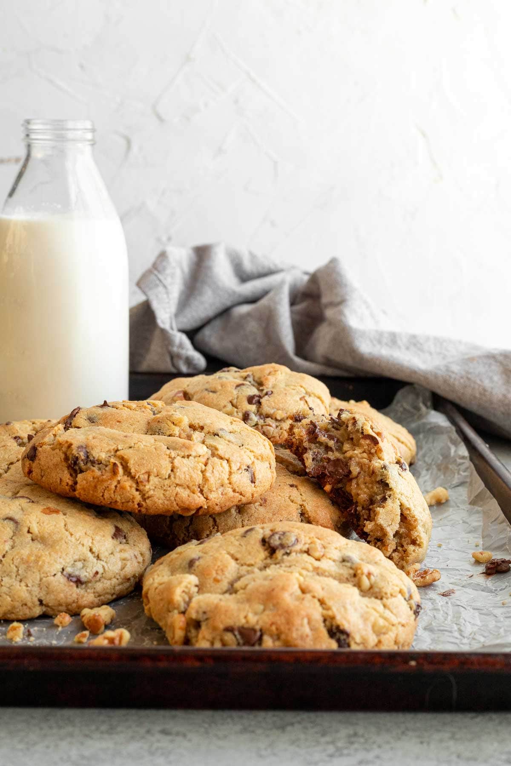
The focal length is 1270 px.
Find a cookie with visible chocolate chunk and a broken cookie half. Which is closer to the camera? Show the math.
Cookie with visible chocolate chunk: at (282, 593), depth ≈ 50.2 cm
Broken cookie half: at (366, 482), depth ≈ 59.8 cm
Comparison: 50.2 < 59.8
Closer to the camera: cookie with visible chocolate chunk
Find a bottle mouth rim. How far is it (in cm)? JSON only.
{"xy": [58, 130], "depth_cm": 69.7}
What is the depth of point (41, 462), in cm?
56.1
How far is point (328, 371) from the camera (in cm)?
85.9
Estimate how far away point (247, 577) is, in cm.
51.7
